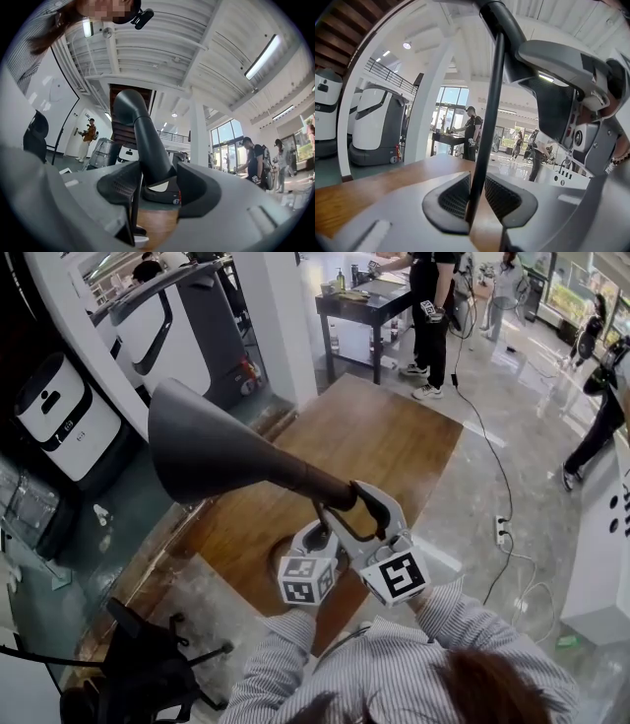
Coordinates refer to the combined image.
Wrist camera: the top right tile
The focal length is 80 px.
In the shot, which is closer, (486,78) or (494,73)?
(494,73)

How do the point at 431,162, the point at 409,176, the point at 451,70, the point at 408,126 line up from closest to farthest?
1. the point at 409,176
2. the point at 431,162
3. the point at 408,126
4. the point at 451,70

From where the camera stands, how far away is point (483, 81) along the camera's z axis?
2.616 m

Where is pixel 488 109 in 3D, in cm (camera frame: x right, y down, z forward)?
(1.6, -1.7, 8.5)

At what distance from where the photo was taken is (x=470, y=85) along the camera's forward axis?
9.998 feet

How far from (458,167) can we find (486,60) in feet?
8.152

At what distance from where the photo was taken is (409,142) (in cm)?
104.5

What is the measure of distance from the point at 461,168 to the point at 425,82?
48.06 inches

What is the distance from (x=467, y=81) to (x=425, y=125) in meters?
2.326

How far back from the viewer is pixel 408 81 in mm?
5633

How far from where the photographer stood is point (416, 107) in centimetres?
107.2

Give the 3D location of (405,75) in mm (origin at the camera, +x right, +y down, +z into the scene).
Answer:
(-5022, -3836, 5047)

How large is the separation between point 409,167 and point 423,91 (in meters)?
1.025

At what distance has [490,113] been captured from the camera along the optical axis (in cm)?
8.4

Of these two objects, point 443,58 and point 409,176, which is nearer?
point 409,176

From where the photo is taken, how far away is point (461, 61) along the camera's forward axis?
1.934 metres

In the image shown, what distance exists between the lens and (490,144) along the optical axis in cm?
8.4

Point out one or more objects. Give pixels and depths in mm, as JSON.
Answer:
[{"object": "thin black stem", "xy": [488, 123], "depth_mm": 84}]
